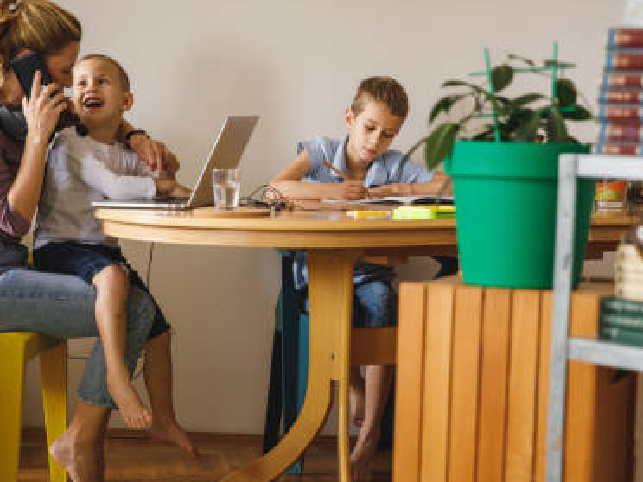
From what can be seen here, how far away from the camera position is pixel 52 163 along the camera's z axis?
9.94 feet

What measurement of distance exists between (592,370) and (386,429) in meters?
1.95

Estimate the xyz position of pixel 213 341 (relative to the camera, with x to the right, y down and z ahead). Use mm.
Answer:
(-370, 344, 3814)

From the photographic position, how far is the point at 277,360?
342 centimetres

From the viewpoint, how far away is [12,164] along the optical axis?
10.0ft

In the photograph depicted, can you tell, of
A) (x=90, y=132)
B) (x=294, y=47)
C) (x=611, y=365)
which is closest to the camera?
(x=611, y=365)

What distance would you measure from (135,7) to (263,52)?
452mm

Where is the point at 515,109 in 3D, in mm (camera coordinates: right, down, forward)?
(323, -218, 1849)

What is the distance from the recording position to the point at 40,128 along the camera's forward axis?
291 centimetres

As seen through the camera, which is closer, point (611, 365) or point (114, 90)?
point (611, 365)

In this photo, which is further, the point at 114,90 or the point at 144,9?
the point at 144,9

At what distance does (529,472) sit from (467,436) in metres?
0.11

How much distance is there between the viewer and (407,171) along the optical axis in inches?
138

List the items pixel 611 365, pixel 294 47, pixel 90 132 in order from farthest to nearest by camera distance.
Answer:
pixel 294 47
pixel 90 132
pixel 611 365

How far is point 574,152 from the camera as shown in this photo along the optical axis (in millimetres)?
1788

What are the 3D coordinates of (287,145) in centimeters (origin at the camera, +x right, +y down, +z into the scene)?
(-11, -32, 375)

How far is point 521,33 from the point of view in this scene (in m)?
3.69

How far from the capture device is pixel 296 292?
10.7ft

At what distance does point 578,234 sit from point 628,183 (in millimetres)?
1582

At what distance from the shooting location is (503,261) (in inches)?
69.8

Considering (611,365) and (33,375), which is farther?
(33,375)

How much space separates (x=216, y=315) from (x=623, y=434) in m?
2.11

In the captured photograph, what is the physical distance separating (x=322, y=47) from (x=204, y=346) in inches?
42.9
